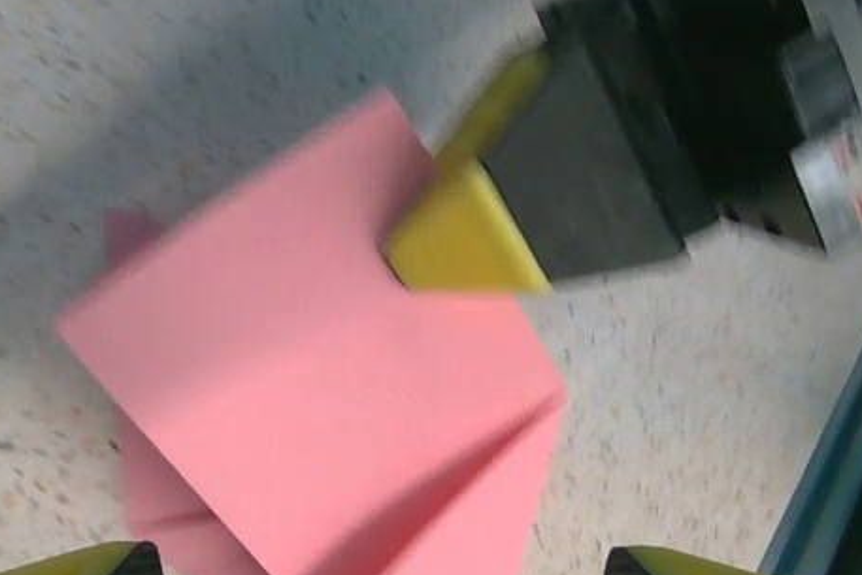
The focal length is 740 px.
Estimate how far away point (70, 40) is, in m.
0.241
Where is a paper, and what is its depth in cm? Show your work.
Pixel: (315, 427)
Edge pixels: (248, 550), (531, 324)
Apparent span = √((531 - 248)² + (550 - 324)²) = 362 px
True span ≈ 9.7 cm
Distance = focal length · true span / apparent span = 740 · 9.7 / 362 = 19.8 cm
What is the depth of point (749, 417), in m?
0.370
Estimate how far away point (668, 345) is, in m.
0.352
